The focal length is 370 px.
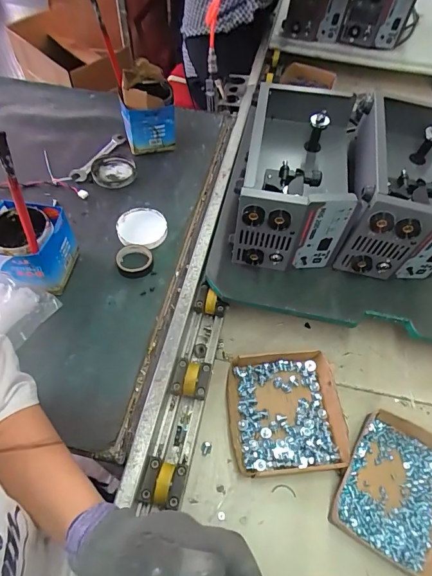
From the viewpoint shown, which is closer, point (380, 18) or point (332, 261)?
point (332, 261)

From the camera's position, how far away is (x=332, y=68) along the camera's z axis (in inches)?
42.49

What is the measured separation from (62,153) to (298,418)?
0.670 m

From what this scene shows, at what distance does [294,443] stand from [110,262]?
15.83 inches

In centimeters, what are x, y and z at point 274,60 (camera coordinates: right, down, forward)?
(16.2, -63.3, 103.7)

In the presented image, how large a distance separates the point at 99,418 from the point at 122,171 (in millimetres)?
466

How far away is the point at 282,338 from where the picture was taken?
25.43 inches

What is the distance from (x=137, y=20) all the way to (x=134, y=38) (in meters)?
0.135

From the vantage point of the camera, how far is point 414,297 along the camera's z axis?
1.976 ft

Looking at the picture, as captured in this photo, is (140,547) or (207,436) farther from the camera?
(207,436)

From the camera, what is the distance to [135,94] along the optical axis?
669mm

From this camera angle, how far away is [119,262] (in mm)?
601

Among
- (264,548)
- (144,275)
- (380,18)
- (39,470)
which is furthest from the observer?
(380,18)

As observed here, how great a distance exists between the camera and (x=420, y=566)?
46.4cm

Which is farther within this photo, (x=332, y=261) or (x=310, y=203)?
(x=332, y=261)

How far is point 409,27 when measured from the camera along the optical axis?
1.169m

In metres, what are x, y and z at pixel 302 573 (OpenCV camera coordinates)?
(0.108, 0.356, 0.465)

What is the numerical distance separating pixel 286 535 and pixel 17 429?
36.3 centimetres

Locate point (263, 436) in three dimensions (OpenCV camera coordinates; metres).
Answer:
(0.070, 0.218, 0.549)

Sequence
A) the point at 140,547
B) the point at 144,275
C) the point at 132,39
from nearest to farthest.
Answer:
the point at 140,547 < the point at 144,275 < the point at 132,39

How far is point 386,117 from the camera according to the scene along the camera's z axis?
0.628 metres

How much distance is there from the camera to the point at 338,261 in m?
0.610

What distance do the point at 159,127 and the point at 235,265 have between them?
1.041 ft
